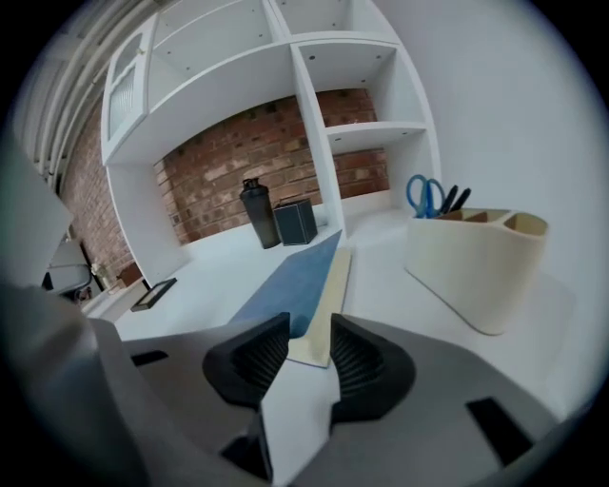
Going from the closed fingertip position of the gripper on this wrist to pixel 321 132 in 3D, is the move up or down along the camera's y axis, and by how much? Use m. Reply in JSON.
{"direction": "up", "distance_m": 0.269}

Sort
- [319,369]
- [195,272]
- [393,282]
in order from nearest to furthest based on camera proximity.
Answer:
[319,369], [393,282], [195,272]

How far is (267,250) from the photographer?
430 millimetres

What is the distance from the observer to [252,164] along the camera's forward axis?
1.677 feet

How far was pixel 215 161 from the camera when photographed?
49.6 centimetres

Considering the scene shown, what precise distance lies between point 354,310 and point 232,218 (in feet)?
2.003

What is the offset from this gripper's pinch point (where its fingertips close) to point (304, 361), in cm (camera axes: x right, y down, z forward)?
(0.5, 6.3, 1.1)

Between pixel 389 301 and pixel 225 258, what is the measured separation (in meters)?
0.499

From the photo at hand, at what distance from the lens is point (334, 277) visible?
0.227 meters

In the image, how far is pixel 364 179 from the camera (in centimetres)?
54.1

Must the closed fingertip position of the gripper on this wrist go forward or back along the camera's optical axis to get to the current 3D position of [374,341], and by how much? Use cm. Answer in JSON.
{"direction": "back", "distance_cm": 4.5}

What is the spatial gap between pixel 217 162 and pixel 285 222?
1.452ft

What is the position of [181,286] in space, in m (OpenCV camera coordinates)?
(-0.372, 0.127, 0.335)

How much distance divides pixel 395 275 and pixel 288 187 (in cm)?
49.5

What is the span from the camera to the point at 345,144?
34.6 centimetres

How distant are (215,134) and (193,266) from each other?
0.552 m

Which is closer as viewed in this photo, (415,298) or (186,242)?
(415,298)

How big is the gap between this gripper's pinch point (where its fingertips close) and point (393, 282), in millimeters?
154

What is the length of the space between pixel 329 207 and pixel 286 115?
1.406 ft

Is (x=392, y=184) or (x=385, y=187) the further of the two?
(x=385, y=187)

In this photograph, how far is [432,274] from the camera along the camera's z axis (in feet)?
0.471

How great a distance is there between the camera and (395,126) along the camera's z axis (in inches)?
8.86

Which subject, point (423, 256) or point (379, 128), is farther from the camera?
point (379, 128)

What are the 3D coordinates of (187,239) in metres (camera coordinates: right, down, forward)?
(-0.619, -0.025, 0.621)

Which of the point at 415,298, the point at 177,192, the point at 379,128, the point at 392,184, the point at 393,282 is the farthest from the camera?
the point at 177,192

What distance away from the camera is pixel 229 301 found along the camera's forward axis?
0.769ft

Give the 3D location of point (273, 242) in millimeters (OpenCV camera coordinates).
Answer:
(-106, -6, 448)
